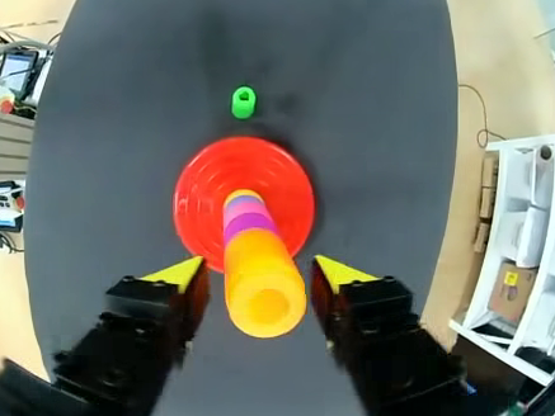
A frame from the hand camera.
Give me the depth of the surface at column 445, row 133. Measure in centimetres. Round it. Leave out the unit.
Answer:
36
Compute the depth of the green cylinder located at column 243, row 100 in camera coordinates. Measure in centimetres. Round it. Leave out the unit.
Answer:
27
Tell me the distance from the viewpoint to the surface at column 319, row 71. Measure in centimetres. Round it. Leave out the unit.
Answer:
32
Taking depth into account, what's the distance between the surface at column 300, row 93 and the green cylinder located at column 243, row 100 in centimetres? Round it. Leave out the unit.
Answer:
9
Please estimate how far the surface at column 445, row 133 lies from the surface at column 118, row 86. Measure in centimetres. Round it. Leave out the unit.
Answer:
50
